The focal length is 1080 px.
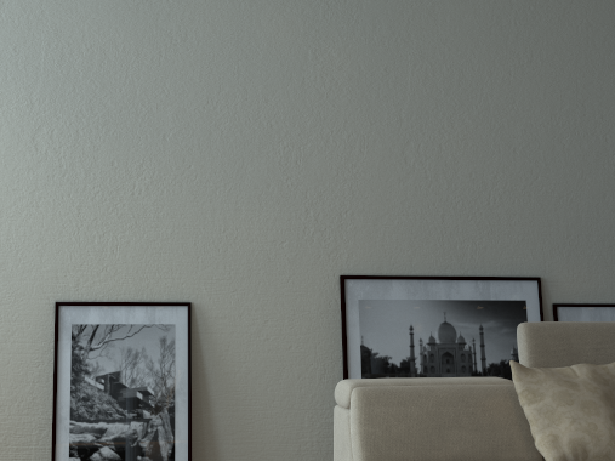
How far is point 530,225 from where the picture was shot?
6.16m

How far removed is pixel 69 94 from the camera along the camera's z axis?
5626 millimetres

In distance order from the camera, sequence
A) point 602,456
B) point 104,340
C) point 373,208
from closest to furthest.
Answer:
point 602,456
point 104,340
point 373,208

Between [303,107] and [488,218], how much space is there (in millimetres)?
1231

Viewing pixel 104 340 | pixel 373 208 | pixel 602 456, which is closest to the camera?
pixel 602 456

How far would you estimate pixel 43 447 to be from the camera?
5.53 meters

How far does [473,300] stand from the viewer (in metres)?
6.03

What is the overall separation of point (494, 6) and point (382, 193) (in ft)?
4.20

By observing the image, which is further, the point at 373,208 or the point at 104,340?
the point at 373,208

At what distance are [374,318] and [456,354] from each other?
507 millimetres

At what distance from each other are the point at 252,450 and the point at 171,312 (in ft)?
2.83

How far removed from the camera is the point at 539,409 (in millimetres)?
4255

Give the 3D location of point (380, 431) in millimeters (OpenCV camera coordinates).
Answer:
(285, 786, 4219)

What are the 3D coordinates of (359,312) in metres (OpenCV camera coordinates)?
(0.29, 0.45, 5.87)

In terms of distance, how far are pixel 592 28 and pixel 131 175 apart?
2.82 meters

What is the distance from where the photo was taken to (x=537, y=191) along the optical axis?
6.18m

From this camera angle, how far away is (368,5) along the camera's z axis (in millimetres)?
6001

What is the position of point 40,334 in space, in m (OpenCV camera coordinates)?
(-1.37, 0.53, 5.55)

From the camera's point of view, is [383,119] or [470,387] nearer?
[470,387]

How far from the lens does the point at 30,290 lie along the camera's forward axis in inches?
218

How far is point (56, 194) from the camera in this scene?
559 centimetres

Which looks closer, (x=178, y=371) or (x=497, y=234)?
(x=178, y=371)

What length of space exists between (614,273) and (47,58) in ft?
11.2
